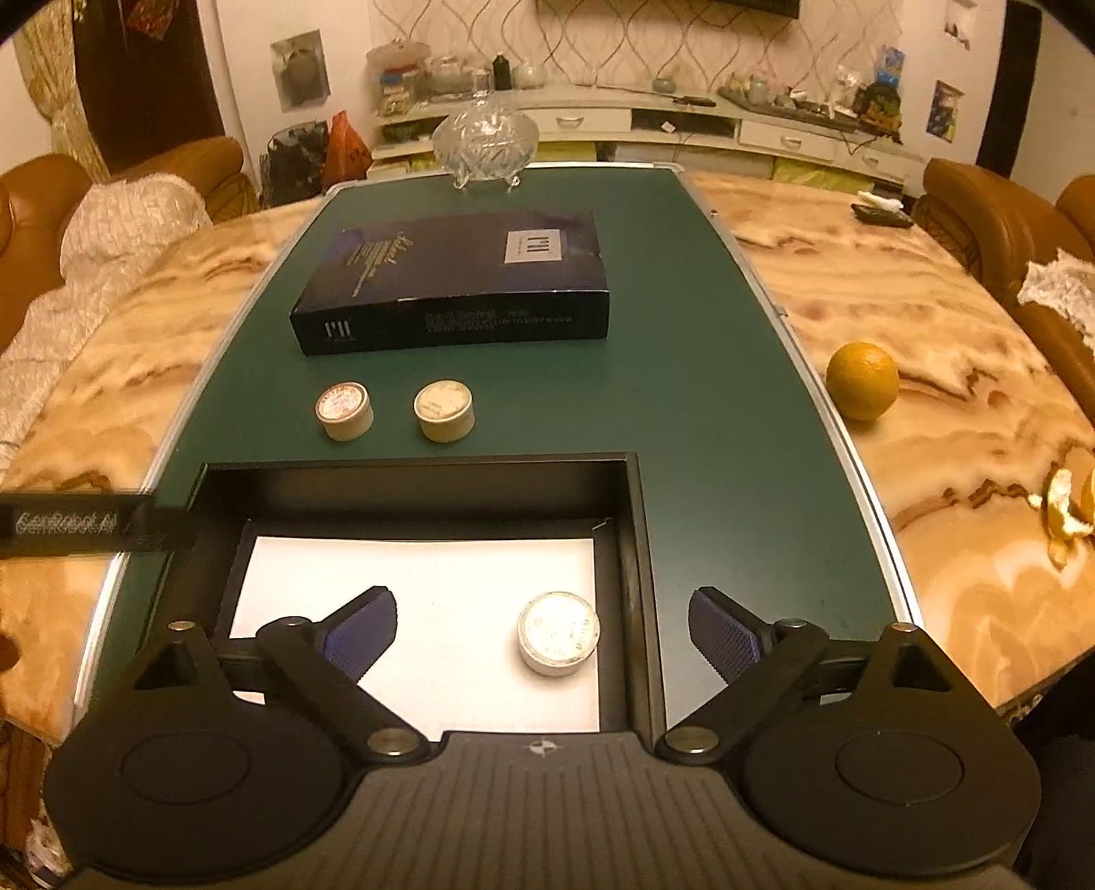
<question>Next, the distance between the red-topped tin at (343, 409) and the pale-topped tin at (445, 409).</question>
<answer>About 7.7 cm</answer>
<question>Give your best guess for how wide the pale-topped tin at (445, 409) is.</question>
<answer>About 3.9 cm</answer>
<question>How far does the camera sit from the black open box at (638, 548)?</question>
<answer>About 23.1 cm</answer>
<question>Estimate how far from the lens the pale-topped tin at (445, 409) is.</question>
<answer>About 33.9 cm</answer>
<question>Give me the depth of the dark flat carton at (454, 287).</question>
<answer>About 38.9 cm</answer>
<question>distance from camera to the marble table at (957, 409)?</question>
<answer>About 38.2 cm</answer>
